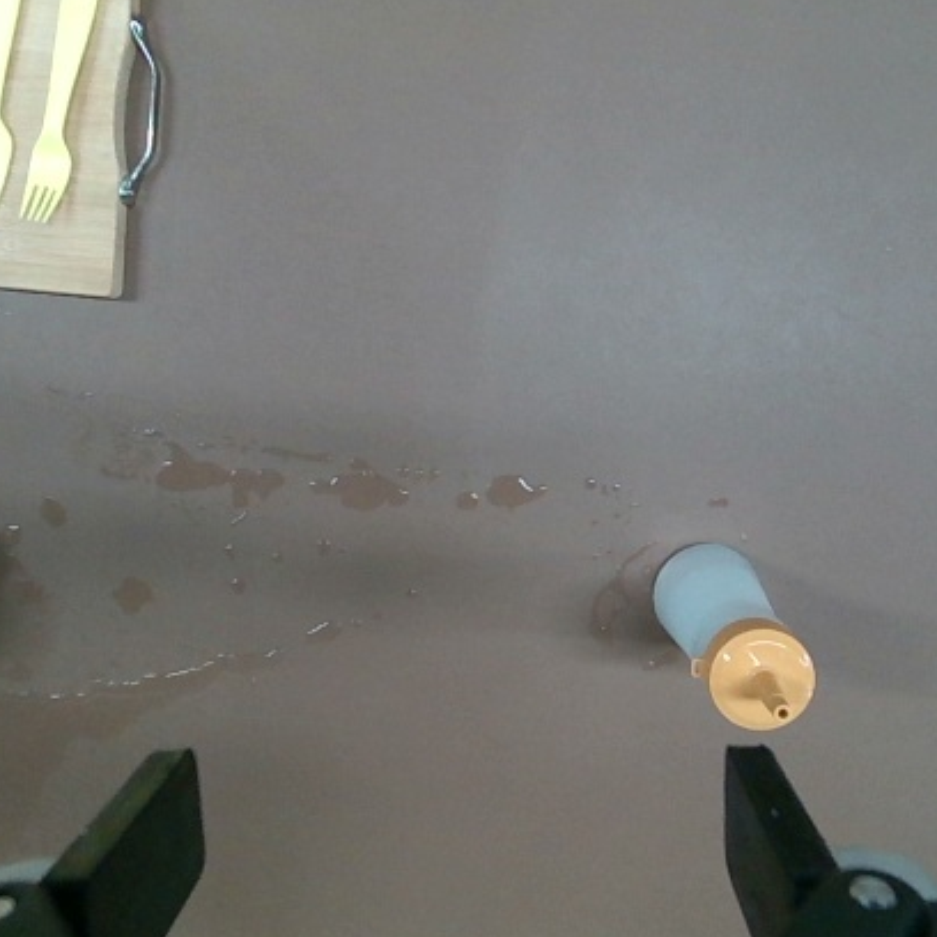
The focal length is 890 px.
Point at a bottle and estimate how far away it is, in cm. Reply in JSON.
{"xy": [715, 609], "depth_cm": 48.4}
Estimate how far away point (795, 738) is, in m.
0.61
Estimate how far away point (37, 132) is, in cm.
55.9
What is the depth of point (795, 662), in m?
0.44
